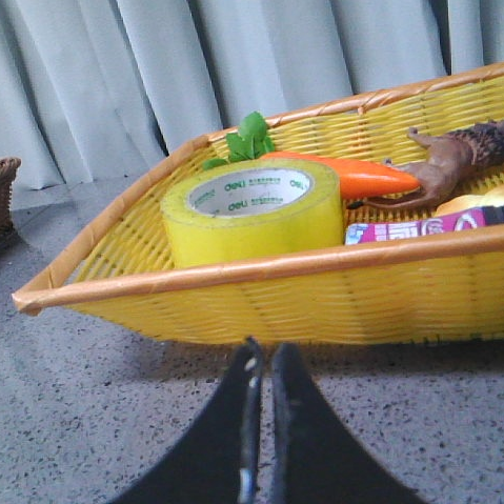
Prompt: In a 180-degree rotated copy of this photo, is the gripper to the left of the brown toy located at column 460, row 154?
Response: no

Prompt: To slide the brown toy until it touches the orange carrot, which way, left or right, must the brown toy be pushed as seen in the image?
Response: left

Prompt: For someone standing behind the camera and looking the same way, is the orange carrot to their left or right?
Response: right

